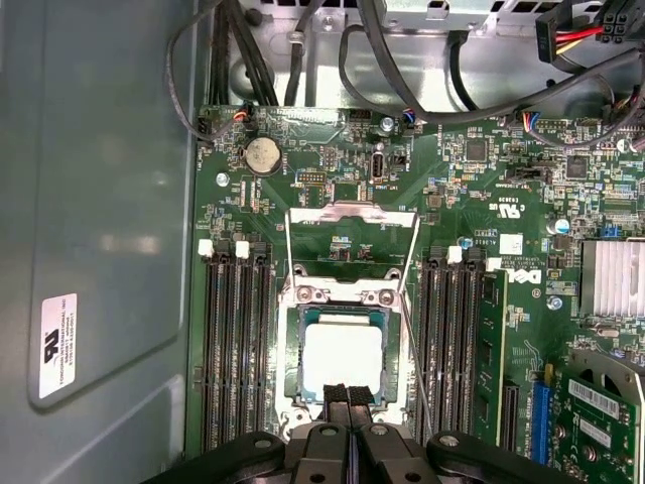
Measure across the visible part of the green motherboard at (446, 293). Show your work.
Real span ≈ 23.1 cm
Edge pixels: (191, 278), (599, 303)
Apparent span = √((599 - 191)² + (303 - 278)²) = 409 px
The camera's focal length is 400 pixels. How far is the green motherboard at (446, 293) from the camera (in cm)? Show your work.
Depth = focal length × real span / apparent span = 400 × 23.1 / 409 = 22.6 cm
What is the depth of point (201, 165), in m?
0.235
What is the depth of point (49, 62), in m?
0.116
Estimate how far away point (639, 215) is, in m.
0.227
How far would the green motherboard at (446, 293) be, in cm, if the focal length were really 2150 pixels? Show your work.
Depth = focal length × real span / apparent span = 2150 × 23.1 / 409 = 121.4 cm
